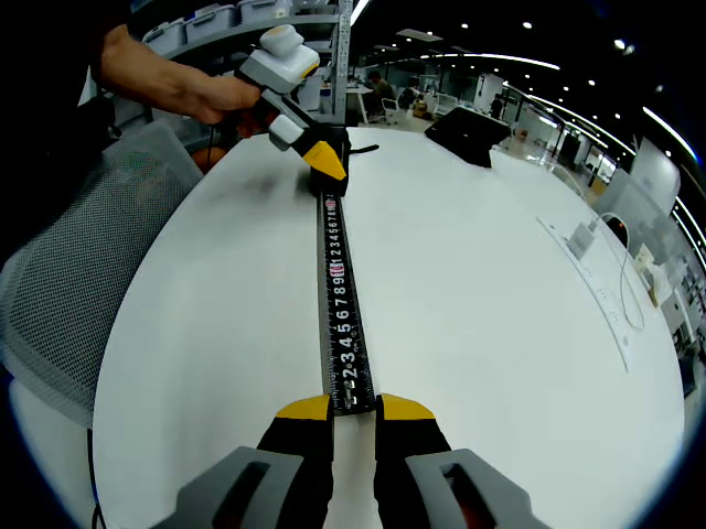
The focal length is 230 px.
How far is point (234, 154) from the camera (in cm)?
39.9
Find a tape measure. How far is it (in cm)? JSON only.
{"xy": [351, 391], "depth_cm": 11.3}
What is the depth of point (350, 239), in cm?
22.1
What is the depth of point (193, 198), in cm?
27.3
